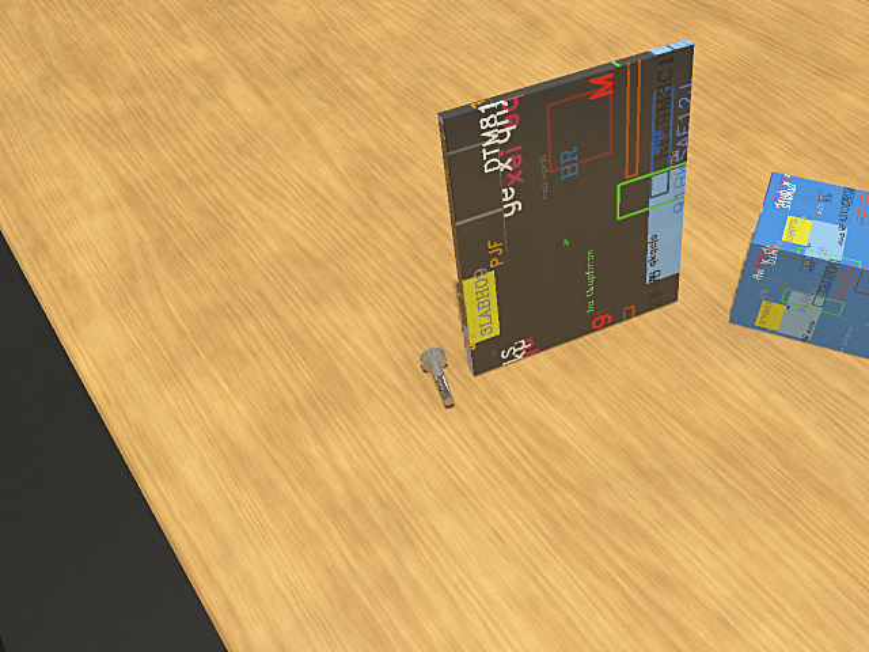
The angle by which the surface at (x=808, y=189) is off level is 0°.
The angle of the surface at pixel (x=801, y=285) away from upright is 0°.
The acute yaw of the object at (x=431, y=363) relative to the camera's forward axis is 13°.
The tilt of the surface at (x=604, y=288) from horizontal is 80°.
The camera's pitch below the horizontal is 48°.
